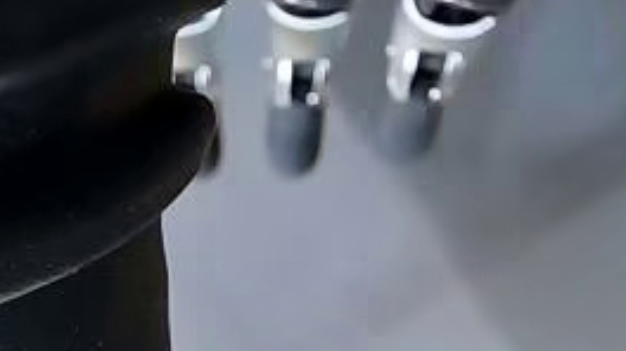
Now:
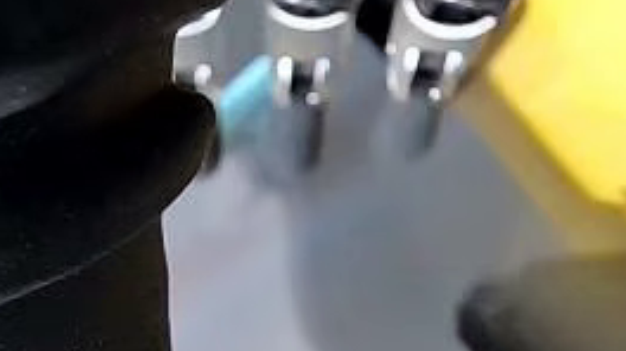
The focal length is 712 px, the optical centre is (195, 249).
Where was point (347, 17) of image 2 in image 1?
on the gripper
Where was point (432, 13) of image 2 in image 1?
on the gripper
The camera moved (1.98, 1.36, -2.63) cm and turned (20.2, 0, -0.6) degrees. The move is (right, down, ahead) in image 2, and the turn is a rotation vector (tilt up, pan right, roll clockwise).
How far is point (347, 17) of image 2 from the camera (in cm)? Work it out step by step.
Match in image 1: it moves with the camera, so can't triangulate
Depth by eye: about 14.4 cm
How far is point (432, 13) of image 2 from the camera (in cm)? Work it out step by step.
Match in image 1: it moves with the camera, so can't triangulate
Depth by eye: about 13.1 cm
